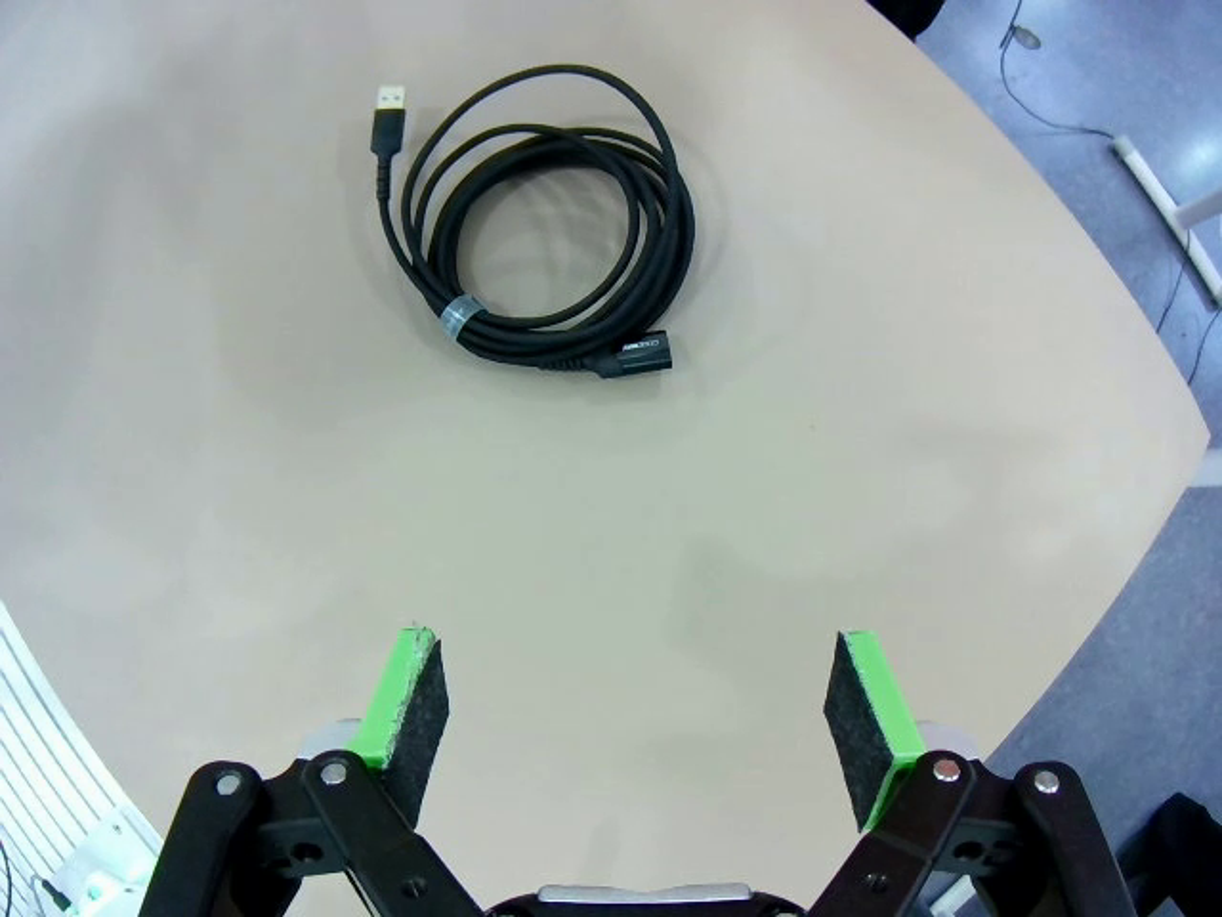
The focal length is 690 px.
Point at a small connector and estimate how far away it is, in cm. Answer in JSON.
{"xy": [646, 354], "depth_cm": 28.1}
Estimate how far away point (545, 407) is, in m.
0.297
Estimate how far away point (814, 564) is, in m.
0.296
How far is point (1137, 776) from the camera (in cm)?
117.8
